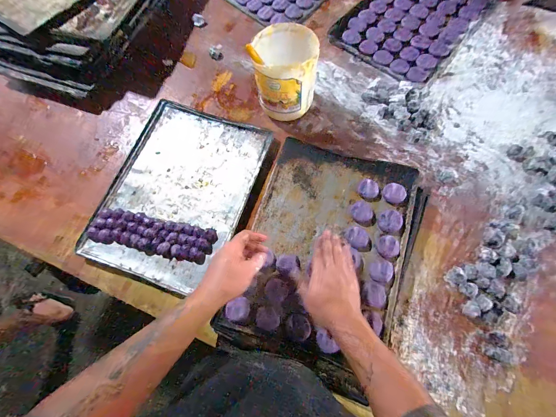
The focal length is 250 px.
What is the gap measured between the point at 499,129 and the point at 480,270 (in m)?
0.380

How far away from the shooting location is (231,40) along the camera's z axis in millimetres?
784

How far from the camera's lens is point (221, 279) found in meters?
0.397

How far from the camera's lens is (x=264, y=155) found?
25.24 inches

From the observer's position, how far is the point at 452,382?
0.487 metres

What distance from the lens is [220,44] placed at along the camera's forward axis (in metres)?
0.773

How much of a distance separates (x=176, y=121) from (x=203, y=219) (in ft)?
0.949

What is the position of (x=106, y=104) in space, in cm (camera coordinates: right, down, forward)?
(-49.0, -29.8, 71.9)

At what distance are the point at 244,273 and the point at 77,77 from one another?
73.7 cm

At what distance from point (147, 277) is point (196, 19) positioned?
0.794m

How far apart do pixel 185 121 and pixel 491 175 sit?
0.785 metres

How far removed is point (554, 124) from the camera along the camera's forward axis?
63.8 centimetres

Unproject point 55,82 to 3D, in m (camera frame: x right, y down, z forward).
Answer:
(-0.612, -0.346, 0.691)

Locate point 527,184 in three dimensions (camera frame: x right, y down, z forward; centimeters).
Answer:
(58.9, -5.6, 59.3)

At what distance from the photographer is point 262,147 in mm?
648

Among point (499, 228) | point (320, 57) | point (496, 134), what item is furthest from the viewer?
point (320, 57)

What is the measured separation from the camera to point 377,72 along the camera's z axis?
28.25 inches

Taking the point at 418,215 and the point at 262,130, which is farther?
the point at 262,130

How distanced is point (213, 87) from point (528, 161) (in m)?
0.841

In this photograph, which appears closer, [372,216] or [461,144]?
[372,216]

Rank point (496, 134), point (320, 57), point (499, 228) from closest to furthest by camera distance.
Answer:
point (499, 228), point (496, 134), point (320, 57)

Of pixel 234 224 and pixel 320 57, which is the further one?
pixel 320 57

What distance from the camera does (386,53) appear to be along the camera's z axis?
28.69 inches
